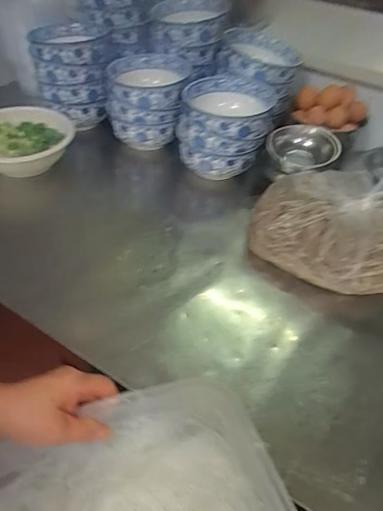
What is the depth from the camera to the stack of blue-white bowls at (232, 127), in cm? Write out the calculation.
Edges: (225, 74), (225, 180)
Real size across the view ~ 20.8 cm
Size in the image = 180 - 74 = 106 px
Focal length ~ 380 px
Depth = focal length * real size / size in the image = 380 * 20.8 / 106 = 74.6 cm
